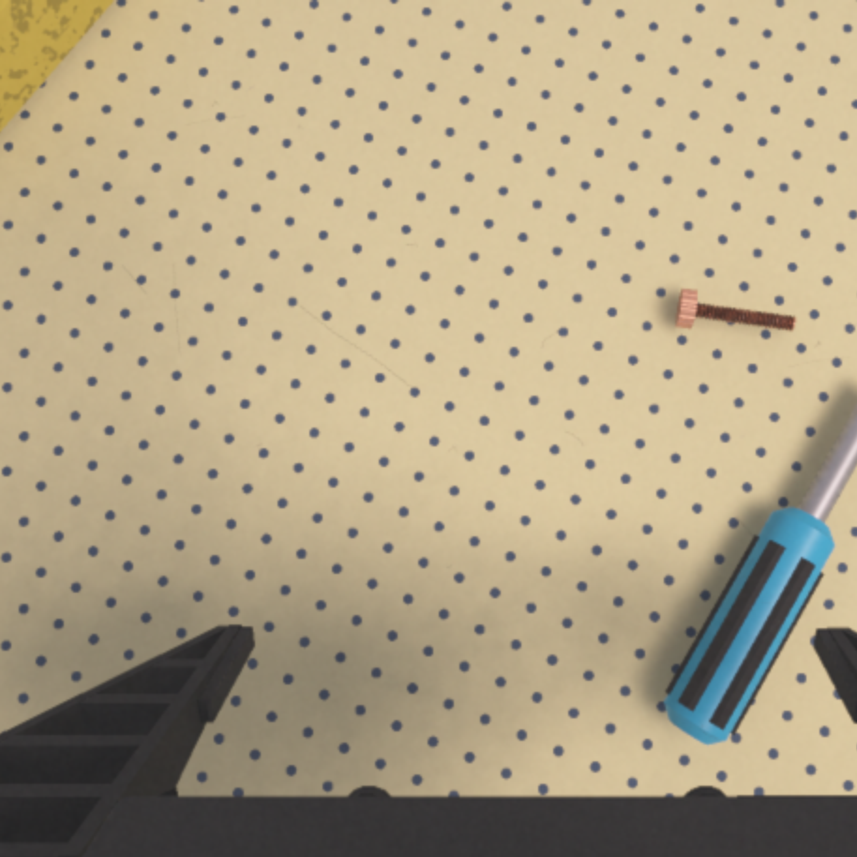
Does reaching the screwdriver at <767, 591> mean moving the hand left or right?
I'd say right.
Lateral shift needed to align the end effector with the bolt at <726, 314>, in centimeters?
4.7 cm to the right, more or less.
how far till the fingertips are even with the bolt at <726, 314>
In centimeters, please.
Approximately 8.2 cm.
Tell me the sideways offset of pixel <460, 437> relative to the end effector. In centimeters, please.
Just about 1.9 cm to the left.
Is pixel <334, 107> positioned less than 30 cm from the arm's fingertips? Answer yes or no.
Yes.
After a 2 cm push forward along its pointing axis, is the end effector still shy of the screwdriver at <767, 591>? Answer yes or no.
Yes.
